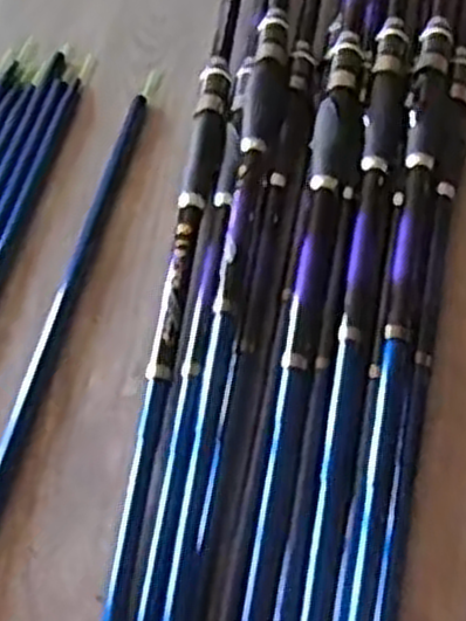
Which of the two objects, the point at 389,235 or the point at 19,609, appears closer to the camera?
the point at 19,609

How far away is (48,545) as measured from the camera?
59.1cm

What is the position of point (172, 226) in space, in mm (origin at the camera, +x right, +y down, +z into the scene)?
(-48, -67, 738)

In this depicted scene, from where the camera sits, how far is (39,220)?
0.792 meters

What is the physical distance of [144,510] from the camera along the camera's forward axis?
593 mm

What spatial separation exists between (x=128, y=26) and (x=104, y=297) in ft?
1.189

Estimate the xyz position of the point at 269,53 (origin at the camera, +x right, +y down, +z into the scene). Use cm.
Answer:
(3.2, -22.6, 81.6)

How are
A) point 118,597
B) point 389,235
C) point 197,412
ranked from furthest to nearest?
point 389,235
point 197,412
point 118,597

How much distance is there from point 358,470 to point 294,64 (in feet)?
1.292

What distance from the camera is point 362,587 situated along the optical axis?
0.556 metres

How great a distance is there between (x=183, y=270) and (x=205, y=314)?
5.0 cm

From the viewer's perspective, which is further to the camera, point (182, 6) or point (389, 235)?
point (182, 6)

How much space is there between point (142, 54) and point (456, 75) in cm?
30.6

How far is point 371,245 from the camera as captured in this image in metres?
0.683

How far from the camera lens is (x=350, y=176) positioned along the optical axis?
744 millimetres

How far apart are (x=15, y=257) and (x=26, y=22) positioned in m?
0.326

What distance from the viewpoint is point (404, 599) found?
1.821 feet

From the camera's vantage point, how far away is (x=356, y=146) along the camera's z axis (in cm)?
75.5

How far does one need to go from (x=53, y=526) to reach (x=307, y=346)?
20.8 centimetres

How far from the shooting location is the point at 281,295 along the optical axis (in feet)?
2.244

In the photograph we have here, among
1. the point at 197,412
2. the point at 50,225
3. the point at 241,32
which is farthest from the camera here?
the point at 241,32

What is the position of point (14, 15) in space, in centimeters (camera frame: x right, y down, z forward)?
(-23.1, -31.2, 97.9)

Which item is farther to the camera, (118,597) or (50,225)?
(50,225)
